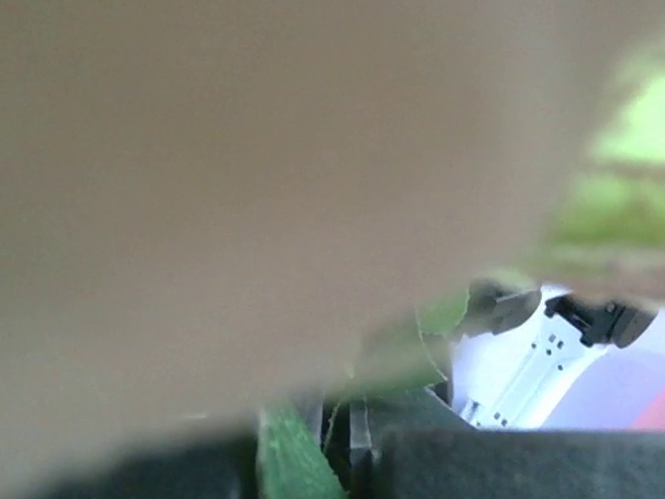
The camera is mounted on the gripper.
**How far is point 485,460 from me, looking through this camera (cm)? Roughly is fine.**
3

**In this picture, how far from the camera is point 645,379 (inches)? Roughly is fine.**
33

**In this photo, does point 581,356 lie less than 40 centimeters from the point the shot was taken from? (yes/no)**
no

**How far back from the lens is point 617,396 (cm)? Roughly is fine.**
86

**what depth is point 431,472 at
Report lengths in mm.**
34

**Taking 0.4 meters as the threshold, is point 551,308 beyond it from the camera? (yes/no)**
yes

